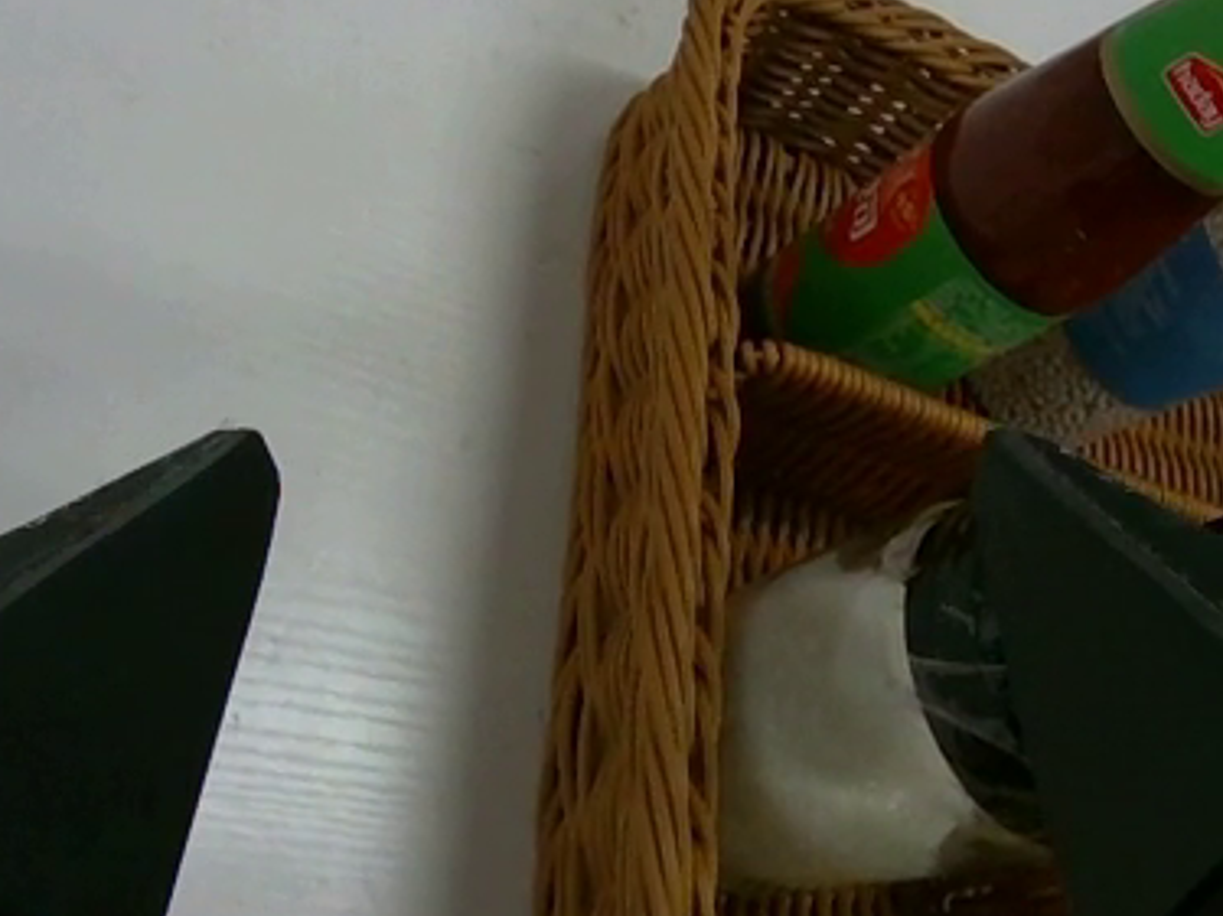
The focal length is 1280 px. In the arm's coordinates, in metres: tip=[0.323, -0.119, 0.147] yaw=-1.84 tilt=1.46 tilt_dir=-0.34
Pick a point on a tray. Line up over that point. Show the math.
Tray: at (706, 454)
Spot straight below the gripper: (268, 714)
Error right in the image ≈ 0.063 m
Error up in the image ≈ 0.046 m
Image right, in the arm's axes = (cos(yaw), sin(yaw)) = (cos(-1.84), sin(-1.84)) = (-0.266, -0.964)
Image up, in the arm's axes = (-sin(yaw), cos(yaw)) = (0.964, -0.266)
Move = error right × image right + error up × image up = 0.063 × (-0.266, -0.964) + 0.046 × (0.964, -0.266) = (0.028, -0.073) m
Target = tip + move = (0.323, -0.119) + (0.028, -0.073) = (0.351, -0.192) m
Length of the move = √(0.028² + (-0.073)²) = 0.078 m
Lined up already (within 0.02 m)? 0.078 ≥ 0.02, so no
